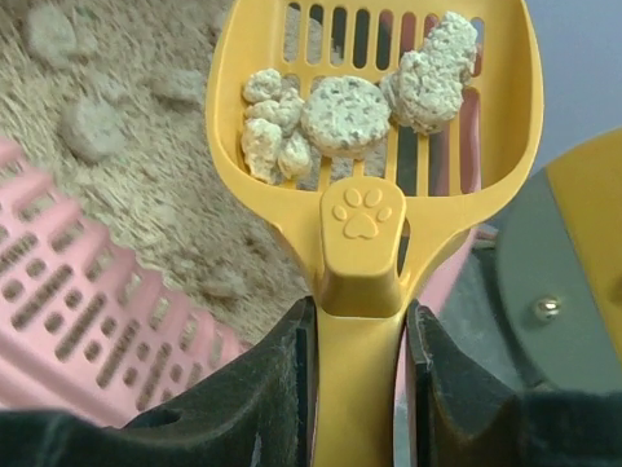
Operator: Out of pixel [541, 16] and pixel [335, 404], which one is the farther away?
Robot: pixel [541, 16]
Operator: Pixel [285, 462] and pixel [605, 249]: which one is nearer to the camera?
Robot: pixel [285, 462]
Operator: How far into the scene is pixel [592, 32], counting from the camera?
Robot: 0.550 m
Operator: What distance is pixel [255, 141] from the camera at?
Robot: 0.183 m
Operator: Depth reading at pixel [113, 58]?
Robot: 0.273 m
